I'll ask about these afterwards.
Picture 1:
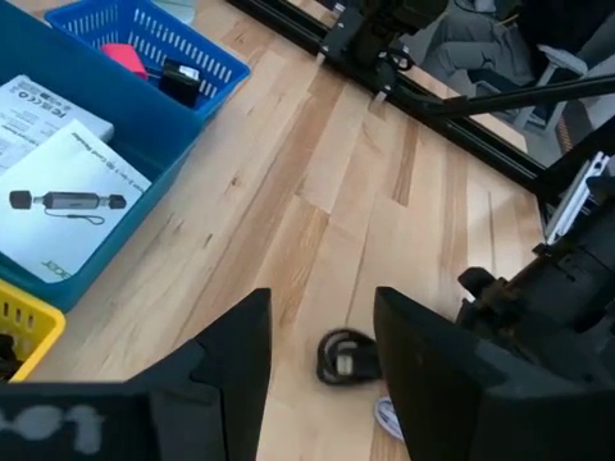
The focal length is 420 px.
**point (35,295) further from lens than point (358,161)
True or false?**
false

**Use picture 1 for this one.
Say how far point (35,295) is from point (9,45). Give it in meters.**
around 0.241m

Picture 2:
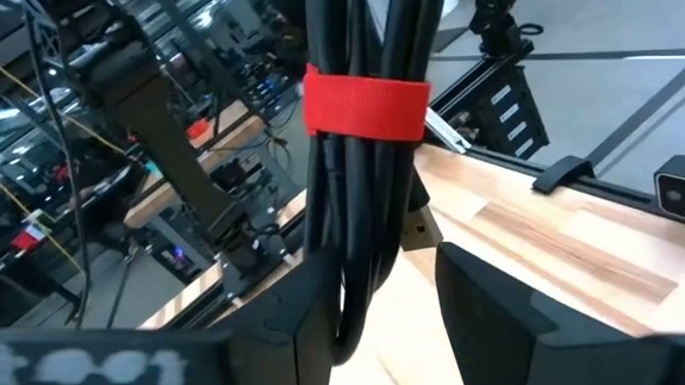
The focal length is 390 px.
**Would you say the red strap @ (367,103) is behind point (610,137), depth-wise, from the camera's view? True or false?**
false

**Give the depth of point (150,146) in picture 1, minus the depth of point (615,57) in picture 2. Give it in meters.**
-1.742m

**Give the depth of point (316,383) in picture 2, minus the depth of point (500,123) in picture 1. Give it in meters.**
-0.731m

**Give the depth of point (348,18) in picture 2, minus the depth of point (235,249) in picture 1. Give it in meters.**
-0.271m

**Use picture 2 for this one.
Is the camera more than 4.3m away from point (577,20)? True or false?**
false

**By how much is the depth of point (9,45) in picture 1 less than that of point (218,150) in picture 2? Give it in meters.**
1.572m

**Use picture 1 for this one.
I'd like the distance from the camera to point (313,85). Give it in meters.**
around 0.578m

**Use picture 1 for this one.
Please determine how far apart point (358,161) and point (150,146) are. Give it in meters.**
around 0.255m

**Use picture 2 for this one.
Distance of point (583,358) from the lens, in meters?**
around 0.047m

